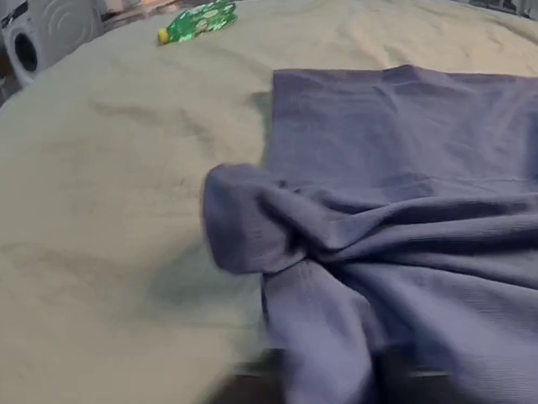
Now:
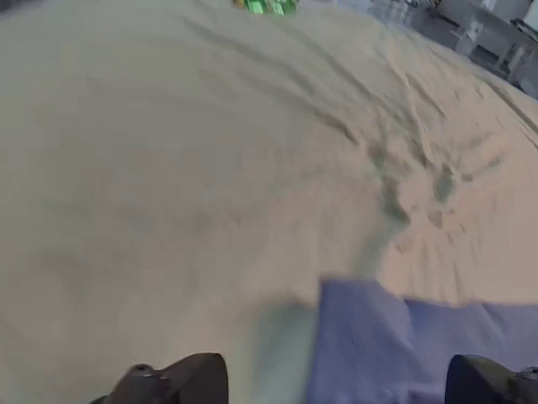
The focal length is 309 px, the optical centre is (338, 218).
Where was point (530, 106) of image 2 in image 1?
out of view
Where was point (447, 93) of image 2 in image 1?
[450, 56]
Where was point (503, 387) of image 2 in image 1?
on the gripper
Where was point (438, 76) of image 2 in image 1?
[433, 36]
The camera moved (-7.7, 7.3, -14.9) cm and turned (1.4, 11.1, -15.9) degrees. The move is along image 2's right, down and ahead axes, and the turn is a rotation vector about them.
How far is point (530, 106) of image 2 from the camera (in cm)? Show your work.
Same point in image 1: out of view, so can't triangulate
Depth ≈ 80.2 cm
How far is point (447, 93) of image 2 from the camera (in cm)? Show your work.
Same point in image 1: (450, 56)
Lens distortion: too large to triangulate
Depth ≈ 51.3 cm
